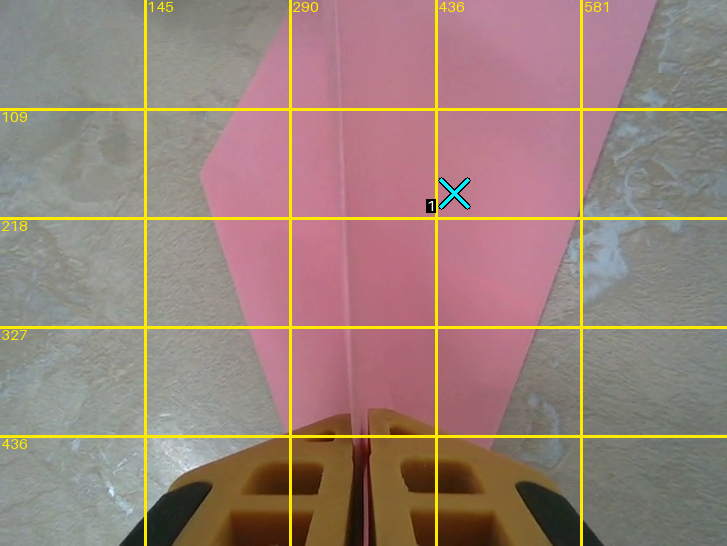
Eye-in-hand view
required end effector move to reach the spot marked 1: right: 2.2 centimeters, up: 3.9 centimeters, forward: 4.1 centimeters
